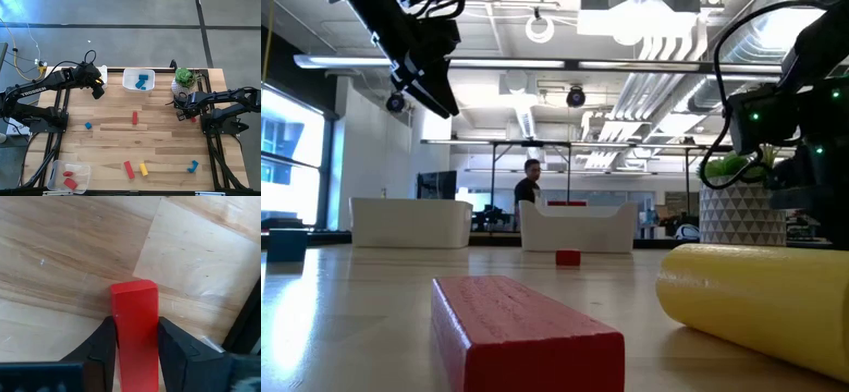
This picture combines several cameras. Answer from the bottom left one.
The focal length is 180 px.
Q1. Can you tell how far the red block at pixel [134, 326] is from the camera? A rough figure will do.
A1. around 10 cm

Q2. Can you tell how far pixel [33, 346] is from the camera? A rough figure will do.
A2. around 10 cm

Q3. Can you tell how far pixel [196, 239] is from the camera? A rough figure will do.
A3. around 11 cm

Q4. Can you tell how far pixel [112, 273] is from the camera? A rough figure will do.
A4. around 10 cm

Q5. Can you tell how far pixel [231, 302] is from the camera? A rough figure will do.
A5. around 13 cm

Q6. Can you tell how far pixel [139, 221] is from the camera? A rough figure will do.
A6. around 9 cm

